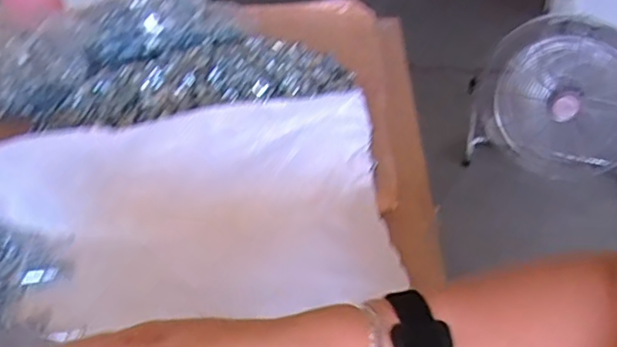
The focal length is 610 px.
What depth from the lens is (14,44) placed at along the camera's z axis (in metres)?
0.772

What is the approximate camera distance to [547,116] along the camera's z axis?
160.1cm

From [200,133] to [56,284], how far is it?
0.184 metres

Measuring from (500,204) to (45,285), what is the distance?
150.3 cm

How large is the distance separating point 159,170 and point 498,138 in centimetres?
147.5

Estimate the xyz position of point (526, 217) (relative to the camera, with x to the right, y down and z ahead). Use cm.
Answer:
(67.6, 13.6, 183.1)

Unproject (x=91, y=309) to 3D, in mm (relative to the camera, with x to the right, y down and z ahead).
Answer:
(-185, 116, 556)

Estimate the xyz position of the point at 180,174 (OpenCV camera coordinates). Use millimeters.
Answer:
(-119, 0, 591)

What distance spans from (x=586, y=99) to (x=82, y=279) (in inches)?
56.65

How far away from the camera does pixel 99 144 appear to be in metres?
0.584

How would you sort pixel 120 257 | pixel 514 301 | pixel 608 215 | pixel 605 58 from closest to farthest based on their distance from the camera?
pixel 514 301, pixel 120 257, pixel 605 58, pixel 608 215

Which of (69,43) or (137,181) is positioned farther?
(69,43)

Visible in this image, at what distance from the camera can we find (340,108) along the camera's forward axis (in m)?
0.583

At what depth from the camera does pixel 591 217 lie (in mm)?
1780

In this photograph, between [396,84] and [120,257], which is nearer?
[120,257]

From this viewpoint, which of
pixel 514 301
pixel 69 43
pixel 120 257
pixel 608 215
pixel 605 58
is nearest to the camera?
pixel 514 301

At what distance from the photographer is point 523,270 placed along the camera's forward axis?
394mm

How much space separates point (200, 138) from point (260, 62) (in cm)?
21.1

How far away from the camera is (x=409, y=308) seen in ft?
1.191

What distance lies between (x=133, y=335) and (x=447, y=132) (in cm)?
158.1

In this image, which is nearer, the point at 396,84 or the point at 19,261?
the point at 19,261

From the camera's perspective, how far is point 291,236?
23.74 inches

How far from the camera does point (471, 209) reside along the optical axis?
185.8 cm
